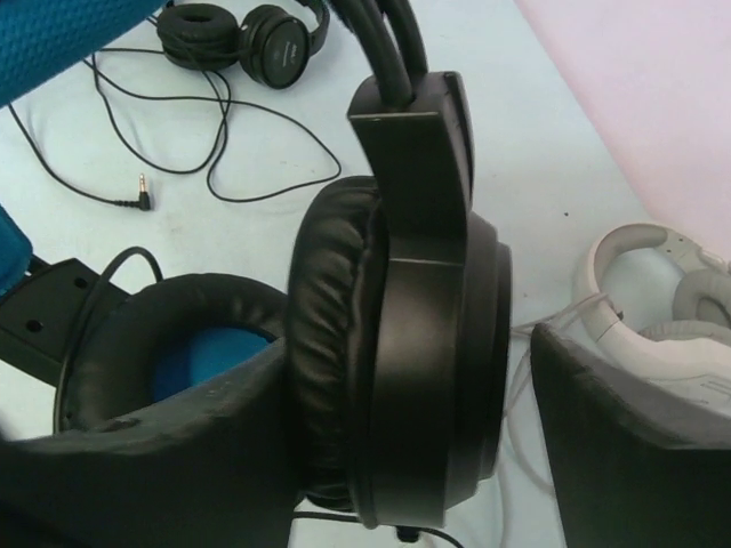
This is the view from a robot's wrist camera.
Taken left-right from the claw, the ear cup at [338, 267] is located 1.8 centimeters to the left.
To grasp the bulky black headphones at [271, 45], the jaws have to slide left.
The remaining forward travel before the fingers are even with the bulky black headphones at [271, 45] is 35.1 centimeters.
